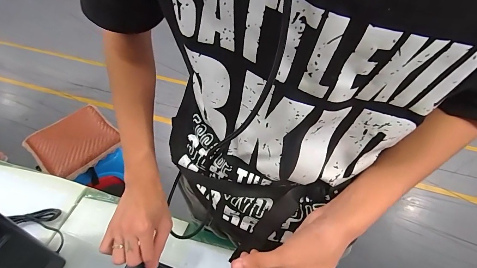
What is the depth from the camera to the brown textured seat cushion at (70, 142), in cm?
110.1
